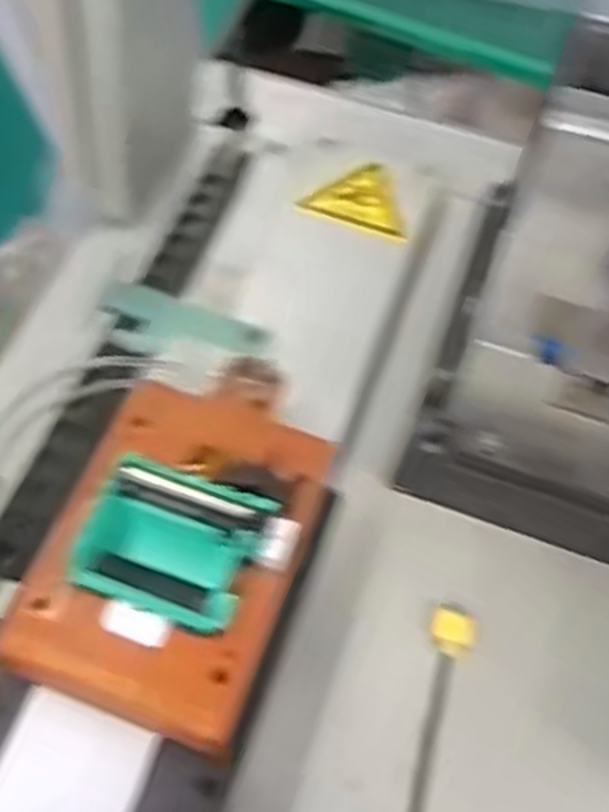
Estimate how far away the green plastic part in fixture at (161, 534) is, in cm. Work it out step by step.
Opposite edges: (101, 488), (263, 554)
True size ≈ 7.3 cm
Apparent size = √((263 - 101)² + (554 - 488)²) = 175 px
Focal length ≈ 970 px
Distance from the camera = focal length × true size / apparent size = 970 × 7.3 / 175 = 40.5 cm
